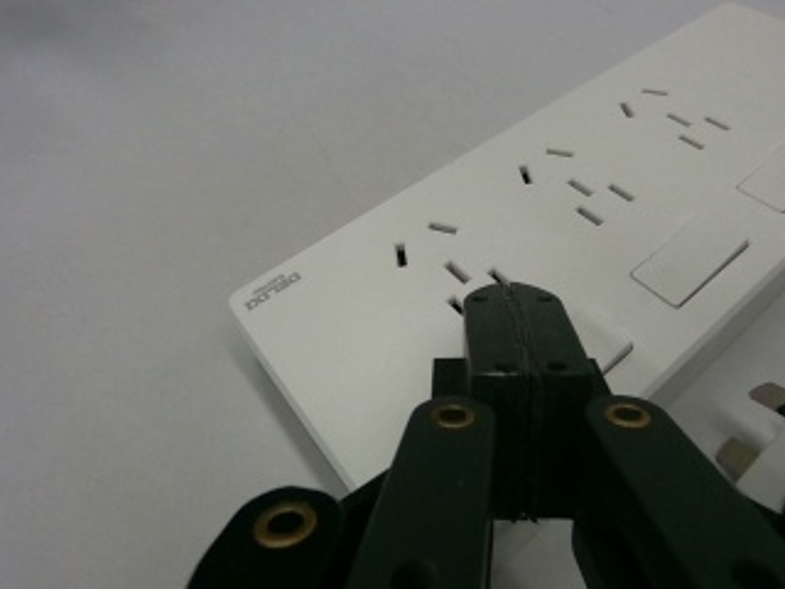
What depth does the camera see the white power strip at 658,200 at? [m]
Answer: 0.14 metres.
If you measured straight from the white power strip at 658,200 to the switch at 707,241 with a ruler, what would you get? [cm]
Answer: 2 centimetres.
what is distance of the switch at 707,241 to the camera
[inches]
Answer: 5 inches.
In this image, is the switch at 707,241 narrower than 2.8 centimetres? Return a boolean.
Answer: True
